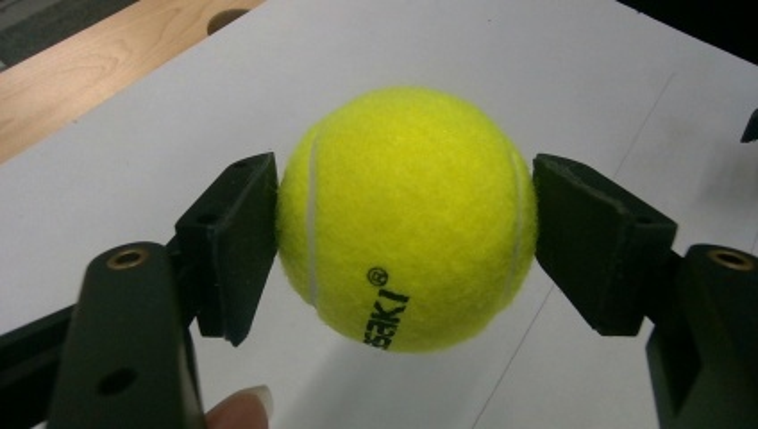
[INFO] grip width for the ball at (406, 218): 6.5 centimeters
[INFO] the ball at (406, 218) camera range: 8.3 centimeters
